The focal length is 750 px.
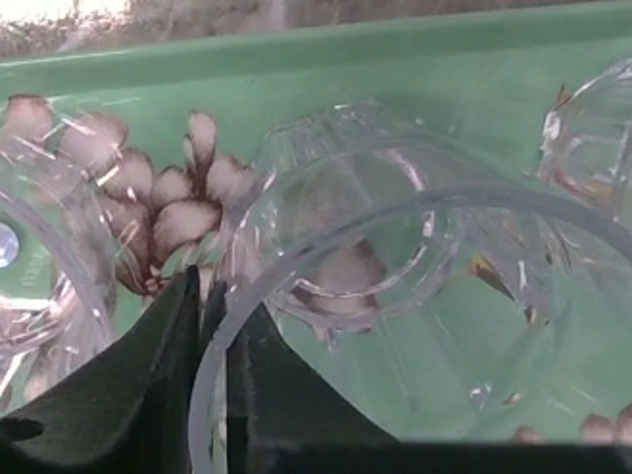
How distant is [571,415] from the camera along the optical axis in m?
0.254

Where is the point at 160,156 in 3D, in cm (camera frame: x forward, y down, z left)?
(21.1, -2.3, 4.5)

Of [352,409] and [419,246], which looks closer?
[352,409]

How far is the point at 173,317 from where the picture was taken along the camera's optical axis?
117 millimetres

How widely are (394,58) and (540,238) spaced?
2.72 inches

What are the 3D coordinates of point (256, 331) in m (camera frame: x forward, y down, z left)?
(0.113, 0.014, 0.009)

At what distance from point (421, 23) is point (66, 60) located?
9.8 centimetres

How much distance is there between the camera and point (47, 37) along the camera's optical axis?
7.84 inches

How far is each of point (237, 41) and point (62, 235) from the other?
7.1 centimetres

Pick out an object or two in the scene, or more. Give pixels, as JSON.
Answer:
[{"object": "held glass", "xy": [461, 317]}]

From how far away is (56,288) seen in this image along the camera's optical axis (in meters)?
0.211

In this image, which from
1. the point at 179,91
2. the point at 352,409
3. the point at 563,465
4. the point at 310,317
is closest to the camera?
the point at 563,465

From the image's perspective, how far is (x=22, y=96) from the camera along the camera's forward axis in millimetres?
199

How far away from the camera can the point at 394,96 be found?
0.716 ft

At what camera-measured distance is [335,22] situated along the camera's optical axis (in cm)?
21.2

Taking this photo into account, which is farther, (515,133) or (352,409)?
(515,133)

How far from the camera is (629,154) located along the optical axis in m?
0.230
